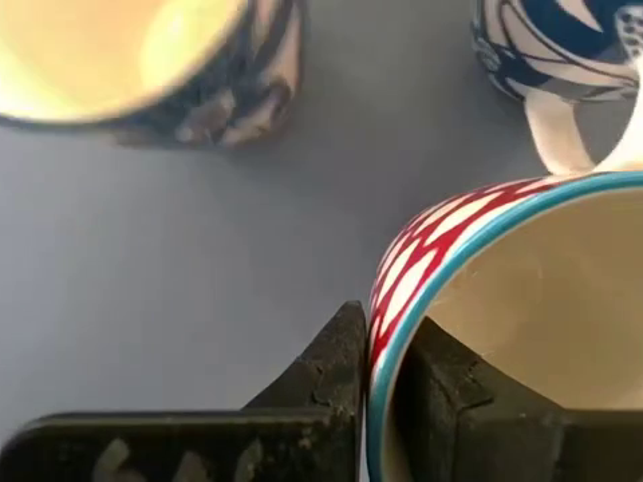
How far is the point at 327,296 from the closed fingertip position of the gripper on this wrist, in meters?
0.079

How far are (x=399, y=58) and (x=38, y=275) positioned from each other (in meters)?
0.183

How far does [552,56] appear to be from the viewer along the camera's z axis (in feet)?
0.375

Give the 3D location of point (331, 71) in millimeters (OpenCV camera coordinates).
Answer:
(4, -69, 178)

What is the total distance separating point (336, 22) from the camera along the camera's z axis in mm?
176

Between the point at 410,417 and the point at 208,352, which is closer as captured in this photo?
the point at 410,417

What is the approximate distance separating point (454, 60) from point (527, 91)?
0.039 meters

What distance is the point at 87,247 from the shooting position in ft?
0.636

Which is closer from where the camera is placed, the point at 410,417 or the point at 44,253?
the point at 410,417

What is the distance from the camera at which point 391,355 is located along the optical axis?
0.234ft

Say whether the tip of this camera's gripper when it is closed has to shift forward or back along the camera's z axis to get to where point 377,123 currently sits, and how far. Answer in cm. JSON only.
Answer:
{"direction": "forward", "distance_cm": 7.0}

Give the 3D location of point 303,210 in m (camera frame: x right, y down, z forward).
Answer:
(-0.007, -0.013, 0.185)

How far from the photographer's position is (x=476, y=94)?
17.4 centimetres

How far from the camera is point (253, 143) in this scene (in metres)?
0.183

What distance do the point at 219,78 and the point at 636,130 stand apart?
0.281 ft

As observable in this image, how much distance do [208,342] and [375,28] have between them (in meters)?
0.150

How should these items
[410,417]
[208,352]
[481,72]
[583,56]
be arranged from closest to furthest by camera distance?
[410,417] → [583,56] → [481,72] → [208,352]

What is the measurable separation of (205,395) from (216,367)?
0.57 inches

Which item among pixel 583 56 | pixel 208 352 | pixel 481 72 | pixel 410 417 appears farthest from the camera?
pixel 208 352

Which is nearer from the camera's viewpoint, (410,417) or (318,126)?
(410,417)

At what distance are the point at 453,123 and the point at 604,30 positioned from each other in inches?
3.39

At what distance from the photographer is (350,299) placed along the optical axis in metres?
0.187

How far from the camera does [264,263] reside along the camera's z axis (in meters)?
0.188

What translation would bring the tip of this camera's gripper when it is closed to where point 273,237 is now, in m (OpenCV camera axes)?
(-0.034, -0.021, 0.078)

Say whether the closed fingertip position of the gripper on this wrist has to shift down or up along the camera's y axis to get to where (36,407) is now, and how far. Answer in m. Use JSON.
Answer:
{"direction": "down", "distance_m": 0.057}

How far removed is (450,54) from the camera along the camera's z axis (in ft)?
0.568

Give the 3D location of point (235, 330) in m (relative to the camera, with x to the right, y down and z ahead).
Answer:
(-0.038, 0.039, 0.192)
